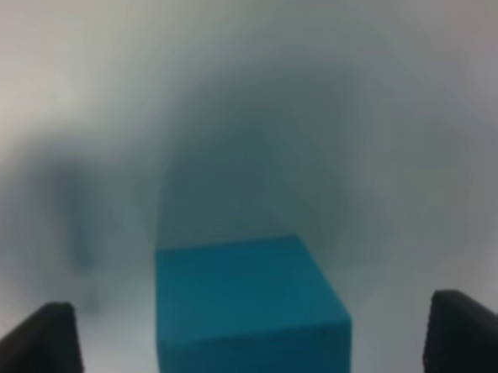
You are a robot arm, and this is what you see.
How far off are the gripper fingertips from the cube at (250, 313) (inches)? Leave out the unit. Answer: 0.9
